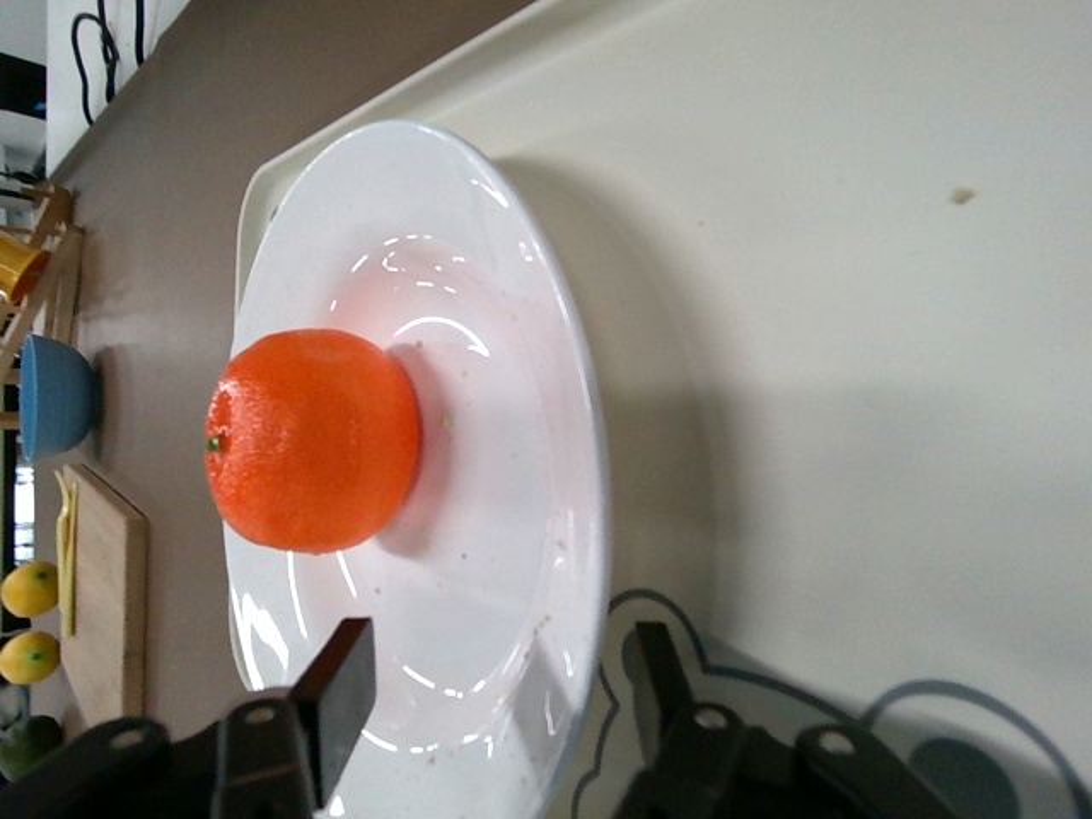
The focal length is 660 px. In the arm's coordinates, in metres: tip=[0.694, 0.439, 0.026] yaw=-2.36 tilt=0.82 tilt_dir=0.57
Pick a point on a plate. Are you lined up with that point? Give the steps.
Plate: at (521, 511)
Going straight down, the gripper lands at: (534, 643)
Offset right in the image ≈ -0.009 m
Offset up in the image ≈ 0.033 m
Image right, in the arm's axes = (cos(yaw), sin(yaw)) = (cos(-2.36), sin(-2.36)) = (-0.710, -0.704)
Image up, in the arm's axes = (-sin(yaw), cos(yaw)) = (0.704, -0.710)
Move = offset right * image right + offset up * image up = -0.009 * (-0.710, -0.704) + 0.033 * (0.704, -0.710) = (0.030, -0.017) m
Goal = tip + move = (0.694, 0.439) + (0.030, -0.017) = (0.724, 0.422) m
Distance to move = sqrt(0.030^2 + (-0.017)^2) = 0.034 m
Lined up (within 0.02 m)? 0.034 >= 0.02, so no
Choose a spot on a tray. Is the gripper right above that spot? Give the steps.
Tray: at (819, 326)
Going straight down, the gripper lands at: (534, 643)
Offset right in the image ≈ 0.073 m
Offset up in the image ≈ 0.074 m
Image right, in the arm's axes = (cos(yaw), sin(yaw)) = (cos(-2.36), sin(-2.36)) = (-0.710, -0.704)
Image up, in the arm's axes = (-sin(yaw), cos(yaw)) = (0.704, -0.710)
Move = offset right * image right + offset up * image up = 0.073 * (-0.710, -0.704) + 0.074 * (0.704, -0.710) = (0.000, -0.104) m
Goal = tip + move = (0.694, 0.439) + (0.000, -0.104) = (0.694, 0.335) m
Distance to move = sqrt(0.000^2 + (-0.104)^2) = 0.104 m
Lined up (within 0.02 m)? 0.104 >= 0.02, so no
